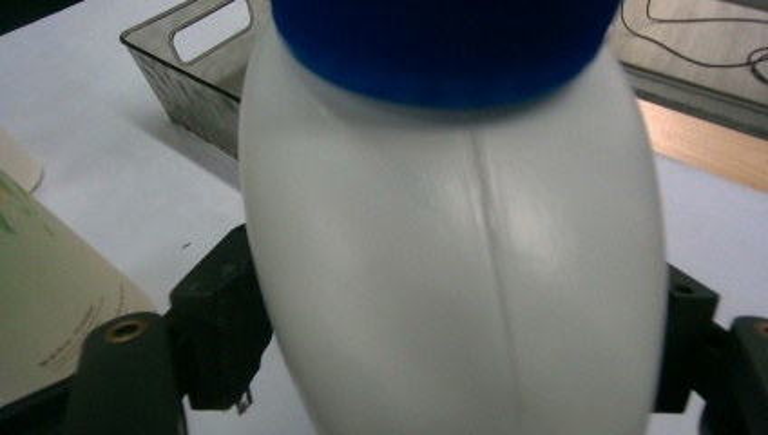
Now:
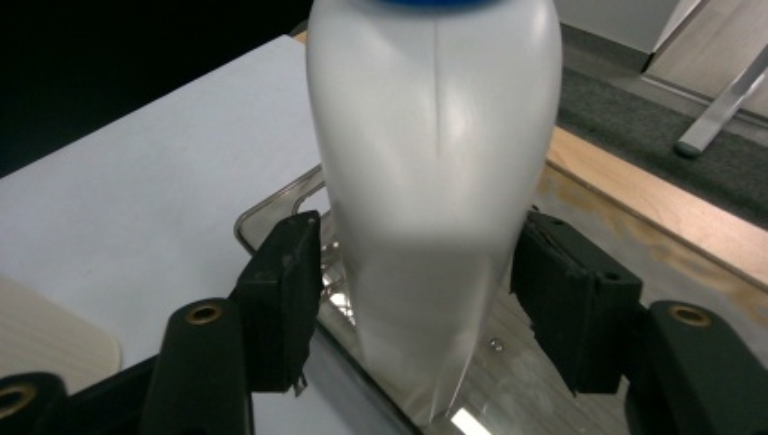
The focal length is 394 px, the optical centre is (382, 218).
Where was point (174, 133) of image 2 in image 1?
[71, 35]
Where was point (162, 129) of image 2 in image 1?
[58, 34]
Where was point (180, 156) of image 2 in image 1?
[78, 50]
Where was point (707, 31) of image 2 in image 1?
out of view
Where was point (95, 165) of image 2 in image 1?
out of view
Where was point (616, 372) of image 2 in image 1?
on the gripper
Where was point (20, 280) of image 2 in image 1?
out of view
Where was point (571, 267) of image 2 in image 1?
on the gripper
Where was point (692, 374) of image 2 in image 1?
on the gripper
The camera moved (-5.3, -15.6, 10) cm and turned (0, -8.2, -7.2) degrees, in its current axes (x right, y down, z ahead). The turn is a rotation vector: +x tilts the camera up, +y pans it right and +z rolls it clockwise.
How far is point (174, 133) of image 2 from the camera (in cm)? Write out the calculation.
Match in image 1: (71, 35)
Lens distortion: small
With the camera's turn undone = (71, 35) rotated by (0, 8.2, 7.2) degrees = (176, 20)
Disparity in y = 20 - 133 = -113 px
Pixels from centre = 20 - 218 = -198 px
Depth = (focal length × move down - pixels from centre × move ahead) / disparity = (394 × (-15.6) - (-198) × 10) / (-113) = (-6146.4 - (-1980)) / (-113) = -4166.4 / (-113) = 36.9 cm
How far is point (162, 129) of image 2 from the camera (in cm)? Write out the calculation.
Match in image 1: (58, 34)
Lens distortion: small
With the camera's turn undone = (58, 34) rotated by (0, 8.2, 7.2) degrees = (165, 19)
Disparity in y = 19 - 129 = -110 px
Pixels from centre = 19 - 218 = -199 px
Depth = (focal length × move down - pixels from centre × move ahead) / disparity = (394 × (-15.6) - (-199) × 10) / (-110) = (-6146.4 - (-1990)) / (-110) = -4156.4 / (-110) = 37.8 cm
